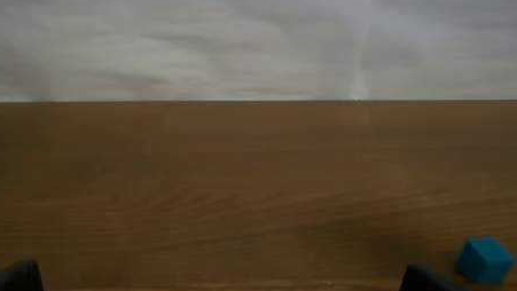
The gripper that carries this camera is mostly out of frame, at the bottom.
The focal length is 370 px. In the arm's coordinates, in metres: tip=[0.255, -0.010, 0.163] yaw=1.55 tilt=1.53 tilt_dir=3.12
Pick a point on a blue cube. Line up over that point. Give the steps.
Blue cube: pixel (487, 259)
Going straight down, the gripper lands: below the picture
Offset right in the picture: about 0.214 m
Offset up in the picture: about 0.167 m
Picture right, in the arm's axes = (cos(yaw), sin(yaw)) = (cos(1.55), sin(1.55)) = (0.021, 1.000)
Picture up, in the arm's axes = (-sin(yaw), cos(yaw)) = (-1.000, 0.021)
Move = offset right * picture right + offset up * picture up = 0.214 * (0.021, 1.000) + 0.167 * (-1.000, 0.021) = (-0.163, 0.218) m
New position = tip + move = (0.255, -0.010) + (-0.163, 0.218) = (0.092, 0.208) m
Length of the move = sqrt((-0.163)^2 + 0.218^2) = 0.272 m
Lined up before the move (within 0.02 m)? 0.272 >= 0.02, so no
